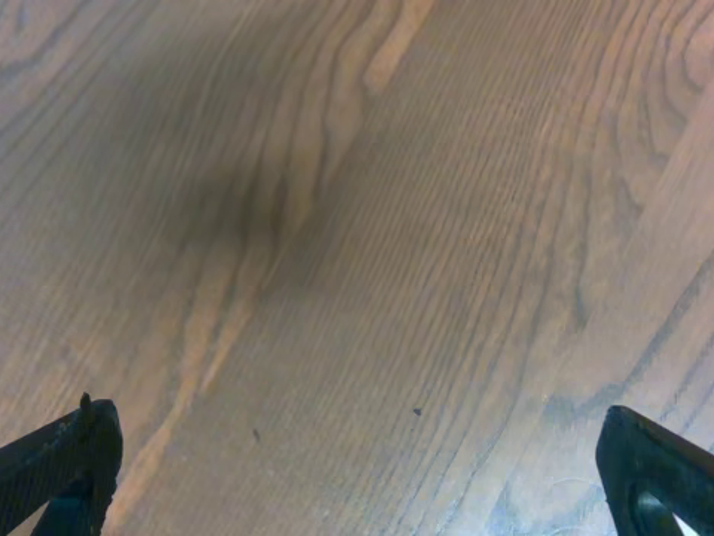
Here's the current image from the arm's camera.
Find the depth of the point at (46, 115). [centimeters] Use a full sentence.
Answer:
The camera sees the point at (46, 115) at a depth of 36.4 centimeters.
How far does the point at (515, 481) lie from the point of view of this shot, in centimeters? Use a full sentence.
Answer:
In this image, the depth of the point at (515, 481) is roughly 26.8 centimeters.
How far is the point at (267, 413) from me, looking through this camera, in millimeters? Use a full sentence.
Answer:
The point at (267, 413) appears at a camera distance of 295 millimeters.
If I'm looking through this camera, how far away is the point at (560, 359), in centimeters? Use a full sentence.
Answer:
Looking through the camera, the point at (560, 359) is about 27.7 centimeters away.
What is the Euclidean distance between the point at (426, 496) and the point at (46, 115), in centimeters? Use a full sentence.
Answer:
The distance separating the point at (426, 496) and the point at (46, 115) is roughly 38.0 centimeters.
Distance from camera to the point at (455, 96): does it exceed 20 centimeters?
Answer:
yes
